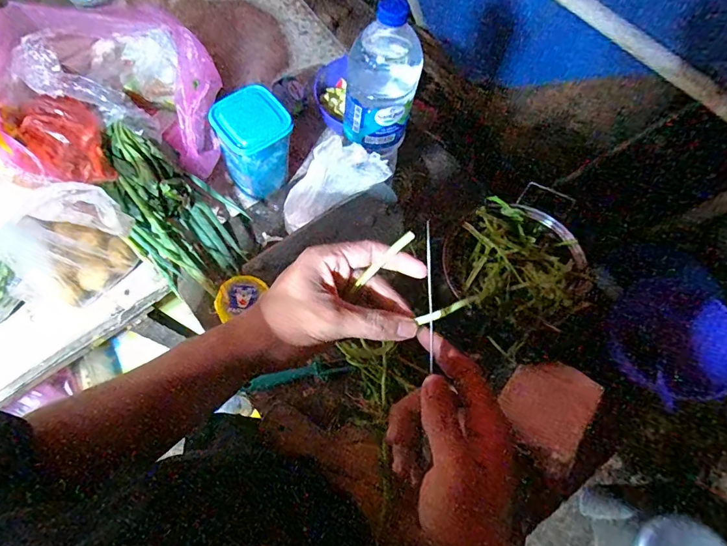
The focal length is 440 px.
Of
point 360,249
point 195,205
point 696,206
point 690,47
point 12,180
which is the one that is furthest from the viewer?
point 696,206

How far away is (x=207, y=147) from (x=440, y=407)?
19.12 inches

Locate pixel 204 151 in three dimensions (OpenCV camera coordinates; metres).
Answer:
(-0.232, -0.177, 0.613)

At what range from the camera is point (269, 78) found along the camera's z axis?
795 mm

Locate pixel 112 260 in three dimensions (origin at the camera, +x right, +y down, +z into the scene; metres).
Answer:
(-0.365, -0.018, 0.598)

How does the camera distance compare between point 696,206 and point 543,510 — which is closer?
point 543,510

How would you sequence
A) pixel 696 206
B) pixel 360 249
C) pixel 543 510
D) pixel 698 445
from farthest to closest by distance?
pixel 698 445 → pixel 696 206 → pixel 543 510 → pixel 360 249

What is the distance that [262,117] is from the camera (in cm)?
59.3

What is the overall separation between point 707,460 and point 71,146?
1702mm

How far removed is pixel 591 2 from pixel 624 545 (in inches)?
51.22

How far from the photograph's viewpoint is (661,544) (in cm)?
112.3

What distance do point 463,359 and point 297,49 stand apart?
650mm

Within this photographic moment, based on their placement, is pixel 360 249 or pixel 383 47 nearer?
pixel 360 249

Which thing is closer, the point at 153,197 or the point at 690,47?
the point at 153,197

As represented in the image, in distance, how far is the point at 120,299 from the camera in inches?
24.87

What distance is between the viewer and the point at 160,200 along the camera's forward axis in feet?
1.908

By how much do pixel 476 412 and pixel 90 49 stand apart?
2.571 ft

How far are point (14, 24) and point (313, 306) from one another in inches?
20.02

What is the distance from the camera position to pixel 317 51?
843mm

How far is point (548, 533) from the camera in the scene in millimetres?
1275

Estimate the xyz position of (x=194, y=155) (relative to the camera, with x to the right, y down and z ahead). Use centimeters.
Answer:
(-24.2, -16.8, 60.1)

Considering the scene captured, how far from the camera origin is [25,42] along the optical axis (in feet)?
1.482

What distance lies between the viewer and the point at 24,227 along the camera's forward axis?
49.9cm
